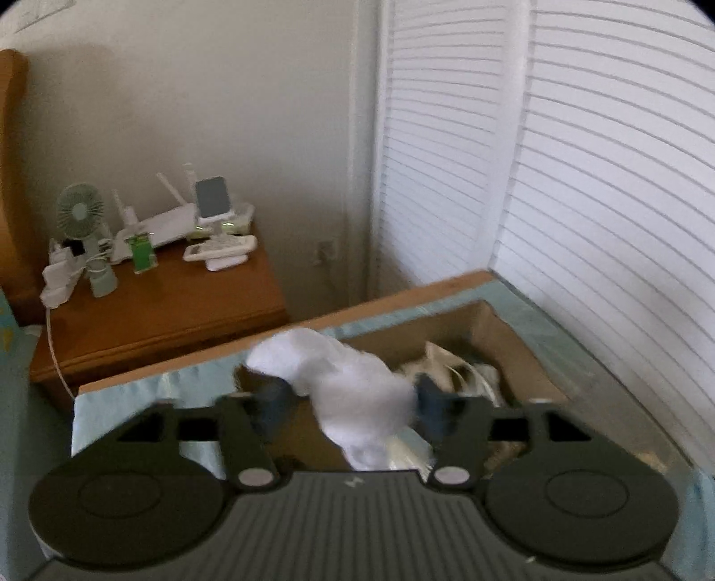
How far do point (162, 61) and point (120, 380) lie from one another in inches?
25.55

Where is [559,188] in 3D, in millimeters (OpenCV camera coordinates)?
(253, -138, 339)

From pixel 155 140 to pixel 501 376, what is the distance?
2.549ft

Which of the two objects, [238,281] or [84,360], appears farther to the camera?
[238,281]

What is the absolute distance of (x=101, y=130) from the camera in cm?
50.0

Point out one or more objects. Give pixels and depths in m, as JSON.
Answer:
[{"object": "wooden nightstand", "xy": [166, 304], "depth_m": 0.475}, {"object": "white cloth wad", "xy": [353, 393], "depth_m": 0.120}, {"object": "small fan", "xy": [81, 215], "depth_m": 0.418}]

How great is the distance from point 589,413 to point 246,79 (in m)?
0.844

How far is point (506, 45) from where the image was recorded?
1.026 feet

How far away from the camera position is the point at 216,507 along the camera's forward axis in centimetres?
4.8

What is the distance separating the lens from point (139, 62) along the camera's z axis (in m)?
0.460

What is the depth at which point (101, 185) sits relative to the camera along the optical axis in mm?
566

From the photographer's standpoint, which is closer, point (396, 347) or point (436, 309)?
point (396, 347)

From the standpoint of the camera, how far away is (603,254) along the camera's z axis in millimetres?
303

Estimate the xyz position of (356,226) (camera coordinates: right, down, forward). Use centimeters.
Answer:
(0.7, -21.1, 94.0)

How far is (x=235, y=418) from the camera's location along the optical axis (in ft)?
0.276

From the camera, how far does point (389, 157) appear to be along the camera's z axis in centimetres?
75.7

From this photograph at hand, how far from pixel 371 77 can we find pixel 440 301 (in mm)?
621

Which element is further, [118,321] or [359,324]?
[118,321]
